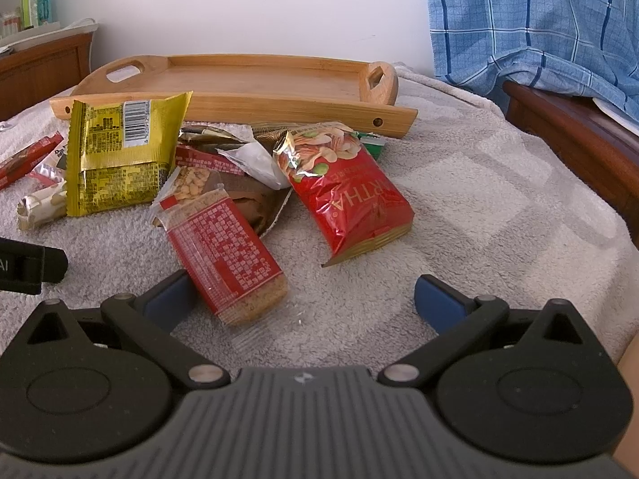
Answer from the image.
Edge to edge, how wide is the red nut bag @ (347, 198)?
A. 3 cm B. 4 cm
B.

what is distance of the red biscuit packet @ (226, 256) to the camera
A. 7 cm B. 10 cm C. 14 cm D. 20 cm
C.

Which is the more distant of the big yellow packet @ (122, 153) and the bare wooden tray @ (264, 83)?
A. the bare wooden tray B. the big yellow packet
A.

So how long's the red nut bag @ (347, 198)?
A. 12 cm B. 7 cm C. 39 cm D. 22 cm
B.

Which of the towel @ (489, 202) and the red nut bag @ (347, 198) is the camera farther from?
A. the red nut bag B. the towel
B.

